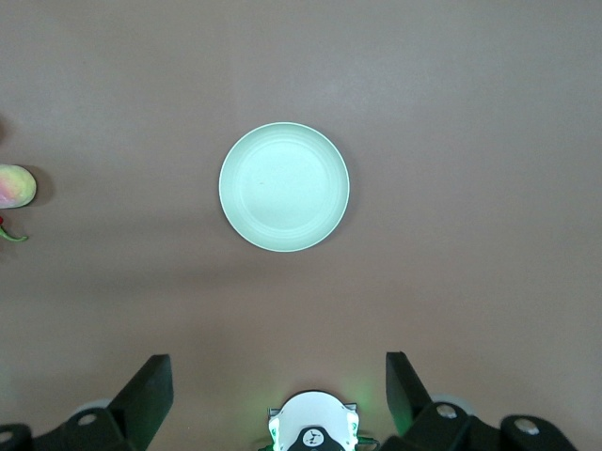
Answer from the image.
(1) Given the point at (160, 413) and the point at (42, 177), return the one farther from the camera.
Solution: As for the point at (160, 413) and the point at (42, 177), the farther away is the point at (42, 177).
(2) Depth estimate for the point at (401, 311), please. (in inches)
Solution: The point at (401, 311) is at a depth of 27.9 inches.
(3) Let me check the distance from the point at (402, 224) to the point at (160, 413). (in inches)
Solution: Straight-line distance, the point at (402, 224) to the point at (160, 413): 23.1 inches.
